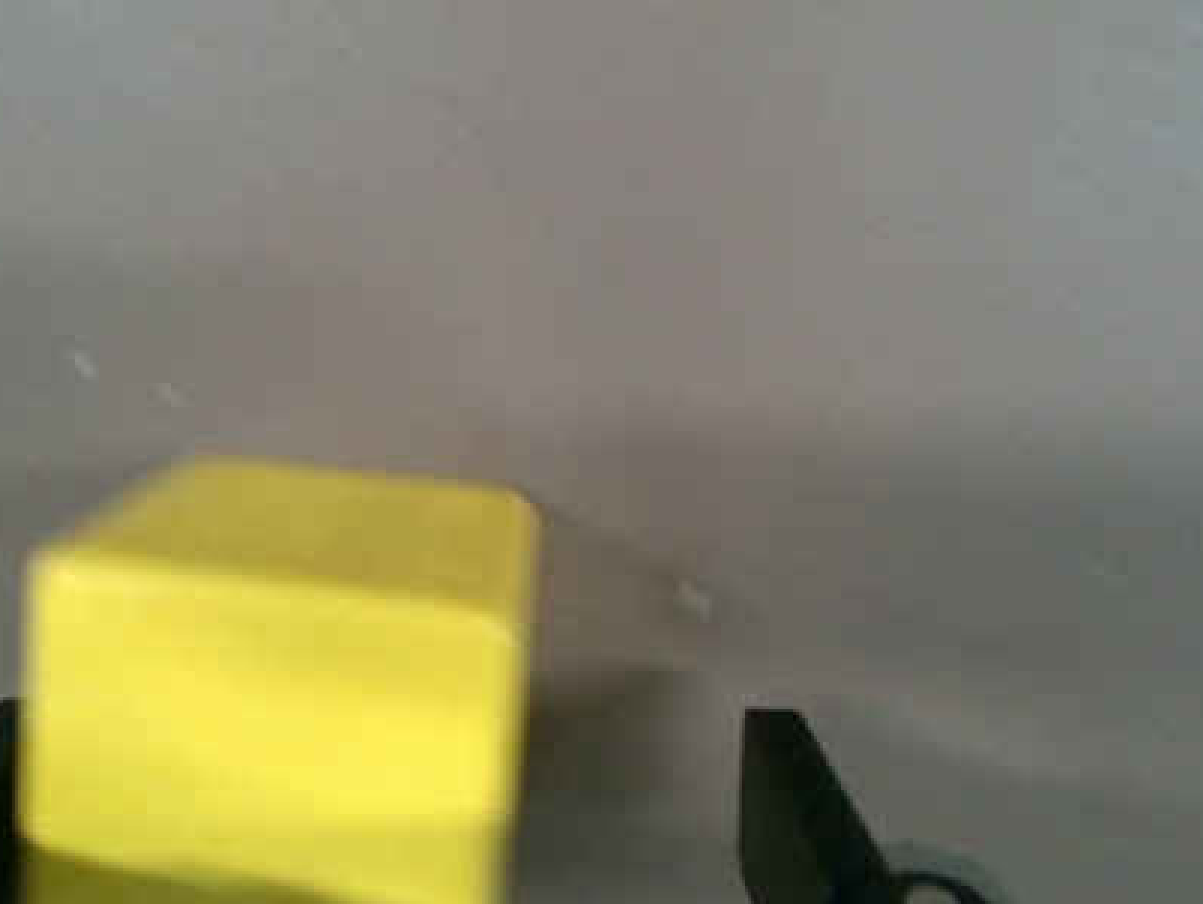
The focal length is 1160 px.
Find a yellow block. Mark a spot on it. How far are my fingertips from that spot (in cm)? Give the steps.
Where the fingertips would meet: at (413, 737), depth ≈ 16.4 cm
Yellow block: at (279, 654), depth ≈ 11.1 cm
Ahead = object depth - fingertip depth = 11.1 - 16.4 = -5.3 cm
Right of the fingertips ≈ -0.9 cm
Down from the fingertips ≈ -2.7 cm
Distance = √(ahead² + right² + down²) = √((-5.3)² + (-0.9)² + (-2.7)²) = 6.0 cm
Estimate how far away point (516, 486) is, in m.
0.158
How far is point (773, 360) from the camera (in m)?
0.154
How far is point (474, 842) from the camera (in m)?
0.111
